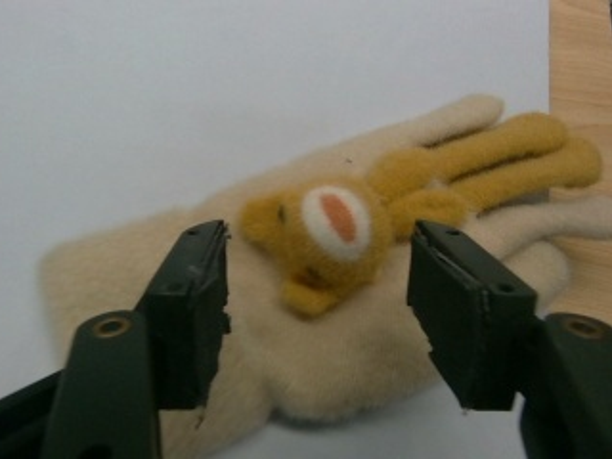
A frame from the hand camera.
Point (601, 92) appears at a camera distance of twenty-two centimetres.
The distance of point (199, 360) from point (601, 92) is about twenty-four centimetres.
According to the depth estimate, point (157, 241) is fourteen centimetres from the camera.
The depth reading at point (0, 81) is eighteen centimetres.
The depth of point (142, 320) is seven centimetres.
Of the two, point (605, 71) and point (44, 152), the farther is point (605, 71).
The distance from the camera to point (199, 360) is seven centimetres.
